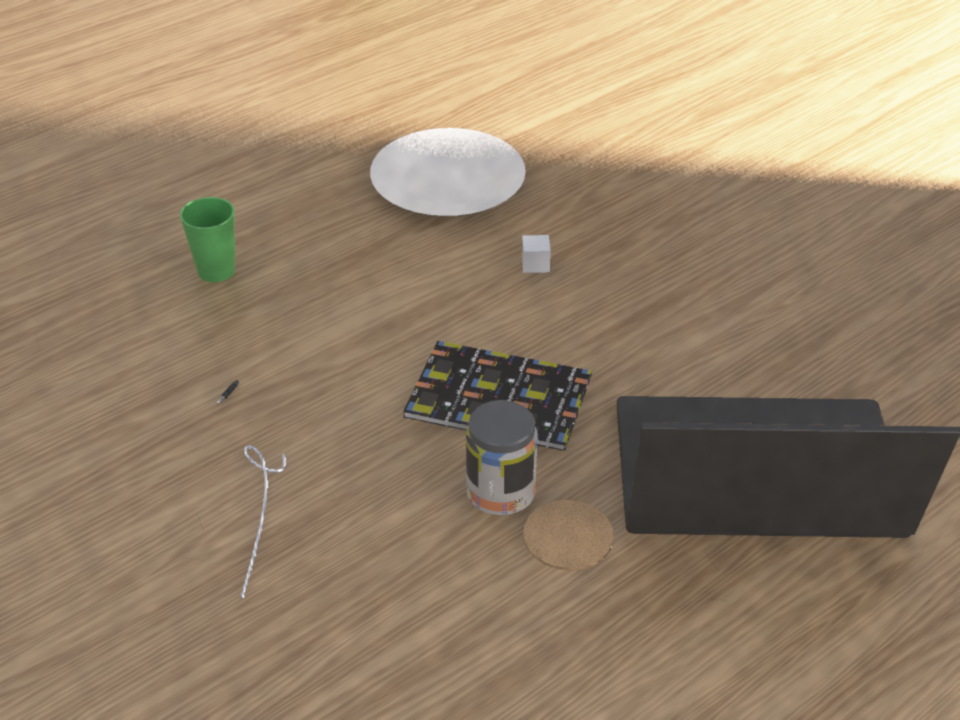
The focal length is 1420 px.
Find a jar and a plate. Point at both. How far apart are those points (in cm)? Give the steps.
Jar: at (501, 457), depth ~ 152.7 cm
Plate: at (447, 171), depth ~ 209.5 cm
Offset in the image plane ~ 38.8 cm
Depth offset = 209.5 - 152.7 = 56.8 cm
Straight-line distance = sqrt(offset in the image plane**2 + depth offset**2) = sqrt(38.8**2 + 56.8**2) = 68.8 cm
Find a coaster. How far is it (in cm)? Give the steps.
Location: (568, 535)
Edges: (523, 535), (613, 535)
Size in the image = 613 - 523 = 90 px
Real size ~ 9.9 cm
Distance from the camera = focal length * real size / size in the image = 1420 * 9.9 / 90 = 156.2 cm
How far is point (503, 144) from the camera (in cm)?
212.5
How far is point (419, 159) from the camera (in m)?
2.118
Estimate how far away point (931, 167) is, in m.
2.111
